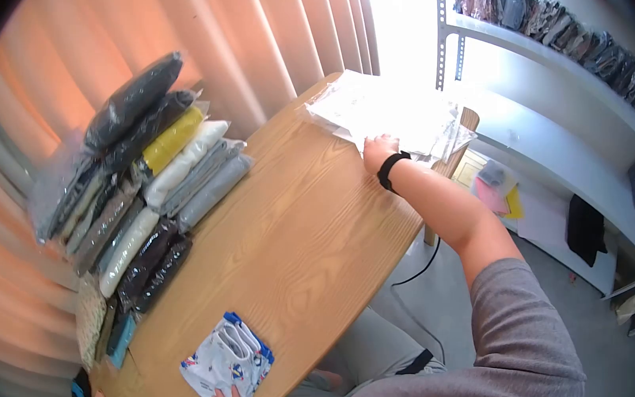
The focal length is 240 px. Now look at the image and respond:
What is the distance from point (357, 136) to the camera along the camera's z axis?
59.8cm

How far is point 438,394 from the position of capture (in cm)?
14.1

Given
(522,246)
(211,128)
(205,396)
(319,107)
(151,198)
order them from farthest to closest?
(522,246)
(319,107)
(211,128)
(151,198)
(205,396)

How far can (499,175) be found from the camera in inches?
42.48

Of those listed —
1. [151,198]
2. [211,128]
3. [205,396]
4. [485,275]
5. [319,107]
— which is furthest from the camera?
[319,107]

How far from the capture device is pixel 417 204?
1.144ft

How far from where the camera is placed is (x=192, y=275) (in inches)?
20.19

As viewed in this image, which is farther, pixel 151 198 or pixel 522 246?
pixel 522 246

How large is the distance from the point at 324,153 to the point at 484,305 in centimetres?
51.1

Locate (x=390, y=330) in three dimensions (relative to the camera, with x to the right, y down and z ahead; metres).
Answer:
(0.181, 0.324, 0.522)

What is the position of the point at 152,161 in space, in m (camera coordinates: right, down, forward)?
(-0.363, -0.091, 0.442)

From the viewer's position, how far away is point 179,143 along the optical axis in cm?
48.2

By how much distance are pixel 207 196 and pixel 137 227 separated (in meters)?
0.199

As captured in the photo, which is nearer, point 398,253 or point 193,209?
point 398,253

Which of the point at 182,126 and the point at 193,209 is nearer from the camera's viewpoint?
the point at 182,126

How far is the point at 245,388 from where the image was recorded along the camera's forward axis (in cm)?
32.1

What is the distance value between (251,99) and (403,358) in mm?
850

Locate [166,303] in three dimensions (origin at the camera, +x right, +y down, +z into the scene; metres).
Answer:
(-0.378, 0.249, 0.477)

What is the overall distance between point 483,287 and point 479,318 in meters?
0.034

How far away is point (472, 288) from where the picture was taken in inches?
8.65

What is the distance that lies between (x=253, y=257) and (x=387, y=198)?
315mm

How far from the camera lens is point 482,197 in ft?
3.452

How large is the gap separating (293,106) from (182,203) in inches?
19.00
